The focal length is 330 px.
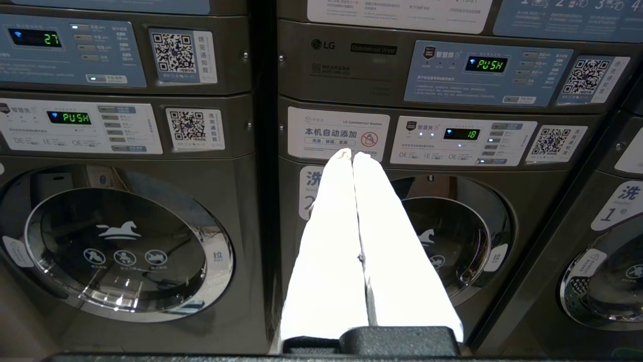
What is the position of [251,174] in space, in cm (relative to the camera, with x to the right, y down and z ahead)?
(-15.2, -2.1, 72.5)

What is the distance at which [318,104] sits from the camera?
0.60m

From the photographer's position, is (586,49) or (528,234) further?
(528,234)

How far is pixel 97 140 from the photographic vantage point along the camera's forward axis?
0.63m

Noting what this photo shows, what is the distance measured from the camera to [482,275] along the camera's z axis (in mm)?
920

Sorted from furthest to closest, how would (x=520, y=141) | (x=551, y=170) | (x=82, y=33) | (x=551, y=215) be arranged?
1. (x=551, y=215)
2. (x=551, y=170)
3. (x=520, y=141)
4. (x=82, y=33)

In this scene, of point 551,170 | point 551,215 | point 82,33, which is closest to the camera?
point 82,33

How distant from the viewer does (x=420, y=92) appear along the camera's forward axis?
0.59 m

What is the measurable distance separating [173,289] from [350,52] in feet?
2.57

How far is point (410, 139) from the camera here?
2.113 ft

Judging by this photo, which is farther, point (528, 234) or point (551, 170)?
point (528, 234)

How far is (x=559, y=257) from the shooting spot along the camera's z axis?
87.4 centimetres

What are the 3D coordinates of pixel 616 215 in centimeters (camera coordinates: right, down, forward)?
(70.3, 7.5, 77.2)

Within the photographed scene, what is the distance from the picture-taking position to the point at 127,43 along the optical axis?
52.9 centimetres

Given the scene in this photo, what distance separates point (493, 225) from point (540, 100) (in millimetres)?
330

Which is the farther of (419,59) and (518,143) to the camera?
(518,143)

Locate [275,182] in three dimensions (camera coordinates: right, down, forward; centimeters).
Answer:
(-11.0, -0.4, 79.0)

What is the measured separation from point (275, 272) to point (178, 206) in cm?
35.3

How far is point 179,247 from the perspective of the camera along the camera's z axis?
824 millimetres

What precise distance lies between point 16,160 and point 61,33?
0.30 meters

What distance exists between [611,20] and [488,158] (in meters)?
0.29

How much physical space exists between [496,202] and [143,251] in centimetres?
87.0

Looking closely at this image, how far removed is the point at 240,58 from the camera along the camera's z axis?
1.892 feet
